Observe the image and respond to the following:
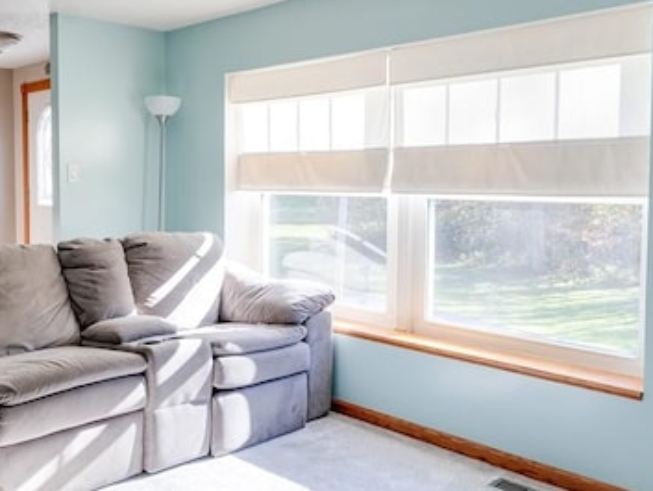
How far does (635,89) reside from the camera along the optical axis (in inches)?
113

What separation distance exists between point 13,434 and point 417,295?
6.93 feet

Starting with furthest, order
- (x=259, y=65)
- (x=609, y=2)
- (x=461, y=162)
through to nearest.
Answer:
(x=259, y=65), (x=461, y=162), (x=609, y=2)

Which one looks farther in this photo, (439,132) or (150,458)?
(439,132)

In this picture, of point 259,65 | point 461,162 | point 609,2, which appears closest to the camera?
point 609,2

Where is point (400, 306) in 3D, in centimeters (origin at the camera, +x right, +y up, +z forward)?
(39, -32, 376)

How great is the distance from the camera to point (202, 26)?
448 centimetres

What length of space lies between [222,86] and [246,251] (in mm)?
1113

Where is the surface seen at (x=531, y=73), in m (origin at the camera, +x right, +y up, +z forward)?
(0.92, 0.78, 3.15)

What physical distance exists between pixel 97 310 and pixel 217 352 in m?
0.64

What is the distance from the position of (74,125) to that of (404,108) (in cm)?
214

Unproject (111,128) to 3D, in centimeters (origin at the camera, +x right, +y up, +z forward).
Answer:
(-147, 80, 446)

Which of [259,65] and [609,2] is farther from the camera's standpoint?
[259,65]

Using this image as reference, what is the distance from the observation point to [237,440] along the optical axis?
10.7ft

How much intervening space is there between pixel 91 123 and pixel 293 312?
6.43 feet

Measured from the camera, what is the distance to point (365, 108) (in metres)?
3.78

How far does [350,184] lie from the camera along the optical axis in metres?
3.84

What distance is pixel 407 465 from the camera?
3173 millimetres

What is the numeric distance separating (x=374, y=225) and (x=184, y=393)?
146cm

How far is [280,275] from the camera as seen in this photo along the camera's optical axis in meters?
4.44

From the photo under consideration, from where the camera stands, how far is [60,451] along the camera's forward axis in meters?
2.63

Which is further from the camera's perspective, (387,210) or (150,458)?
(387,210)

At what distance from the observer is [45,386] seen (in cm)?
254
